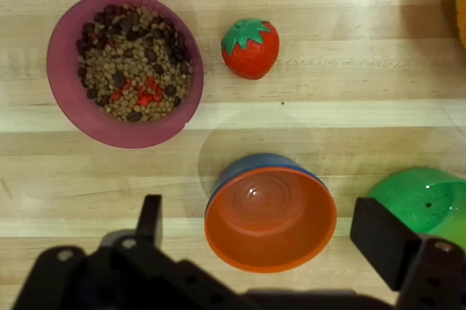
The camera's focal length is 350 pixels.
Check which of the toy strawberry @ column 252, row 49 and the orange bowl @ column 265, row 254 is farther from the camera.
The orange bowl

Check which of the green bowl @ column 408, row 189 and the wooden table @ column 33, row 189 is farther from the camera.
The wooden table

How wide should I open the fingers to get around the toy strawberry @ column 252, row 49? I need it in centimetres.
4.4 centimetres

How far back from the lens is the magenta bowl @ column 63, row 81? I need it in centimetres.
28.2 centimetres

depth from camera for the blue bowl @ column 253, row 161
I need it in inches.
12.6 inches

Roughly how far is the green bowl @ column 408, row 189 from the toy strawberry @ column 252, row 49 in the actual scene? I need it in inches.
7.9 inches

